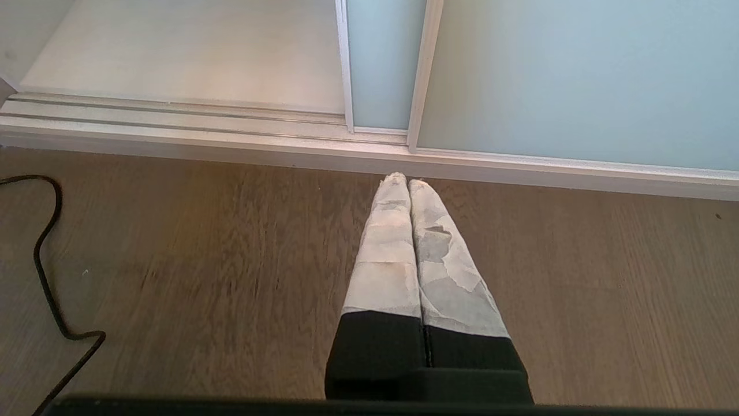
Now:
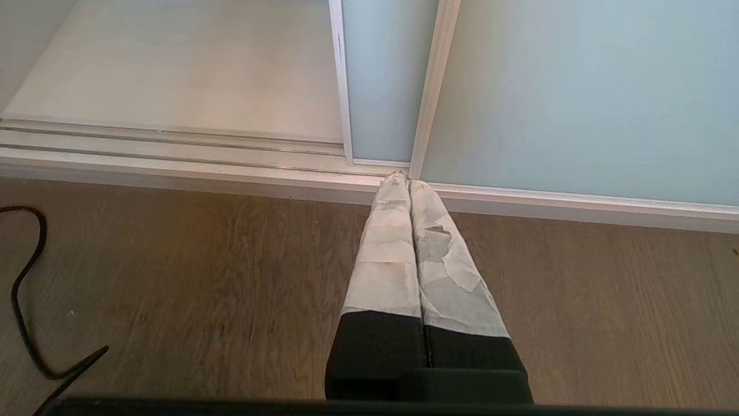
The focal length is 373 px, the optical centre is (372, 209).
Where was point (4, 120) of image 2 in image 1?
[20, 92]
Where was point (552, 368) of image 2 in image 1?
[543, 322]
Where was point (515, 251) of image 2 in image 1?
[509, 215]
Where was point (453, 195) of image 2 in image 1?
[448, 161]
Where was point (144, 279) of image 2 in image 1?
[155, 241]
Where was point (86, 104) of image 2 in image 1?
[98, 78]
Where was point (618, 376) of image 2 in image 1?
[605, 329]
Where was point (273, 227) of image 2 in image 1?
[278, 193]
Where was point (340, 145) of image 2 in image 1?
[342, 116]
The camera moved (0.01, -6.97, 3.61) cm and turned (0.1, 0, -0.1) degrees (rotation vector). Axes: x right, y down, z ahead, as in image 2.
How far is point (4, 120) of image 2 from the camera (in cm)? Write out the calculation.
In image 1: (20, 92)
Lens distortion: small
Corrected for the turn = (20, 92) rotated by (-0.1, 0, 0.1) degrees = (20, 92)
Shift in y = 92 - 120 = -28 px
Pixels from centre = 92 - 209 = -117 px
Depth = (focal length × move down - pixels from centre × move ahead) / shift = (373 × (-6.97) - (-117) × 3.61) / (-28) = (-2599.81 - (-422.37)) / (-28) = -2177.44 / (-28) = 77.8 cm
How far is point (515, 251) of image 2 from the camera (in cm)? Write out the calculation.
In image 1: (509, 215)
Lens distortion: small
Corrected for the turn = (509, 215) rotated by (-0.1, 0, 0.1) degrees = (509, 216)
Shift in y = 216 - 251 = -35 px
Pixels from centre = 216 - 209 = 7 px
Depth = (focal length × move down - pixels from centre × move ahead) / shift = (373 × (-6.97) - 7 × 3.61) / (-35) = (-2599.81 - 25.27) / (-35) = -2625.08 / (-35) = 75.0 cm
